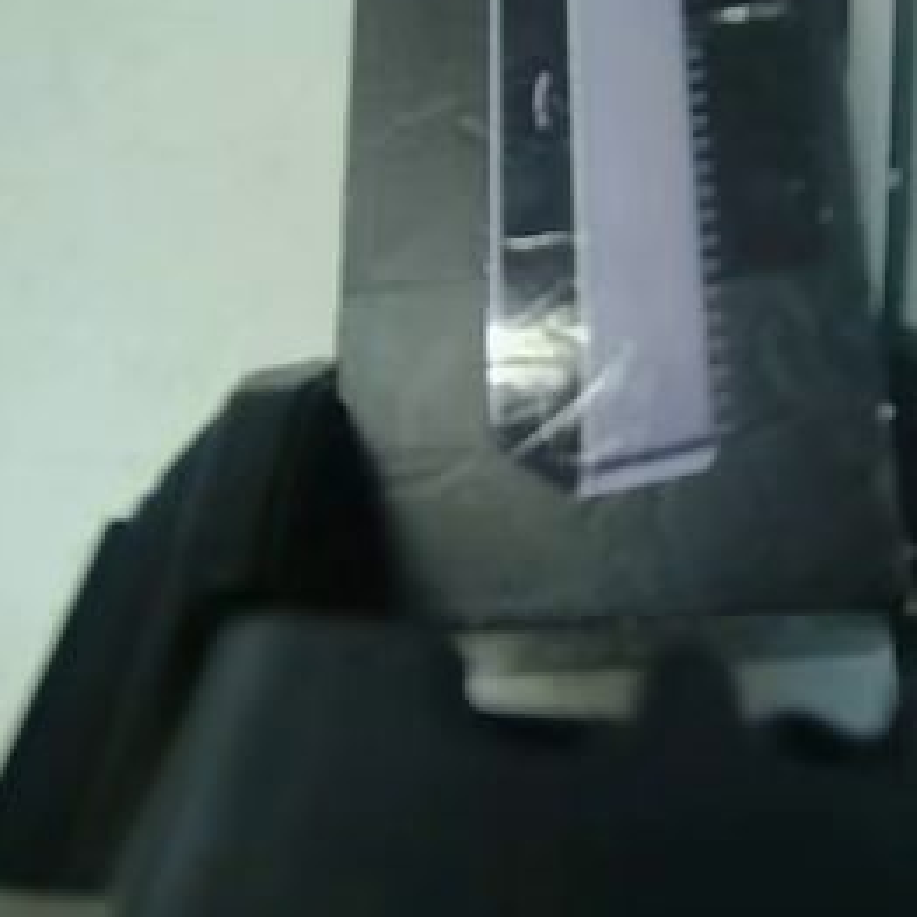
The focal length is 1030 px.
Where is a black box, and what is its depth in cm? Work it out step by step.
Location: (614, 351)
Endpoints: (348, 224), (844, 157)
Size in the image = √((844 - 348)² + (224 - 157)²) = 501 px
Real size ≈ 5.1 cm
Distance = focal length · real size / size in the image = 1030 · 5.1 / 501 = 10.5 cm
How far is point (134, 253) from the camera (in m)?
0.17
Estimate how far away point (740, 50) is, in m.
0.11
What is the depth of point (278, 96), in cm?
18.6
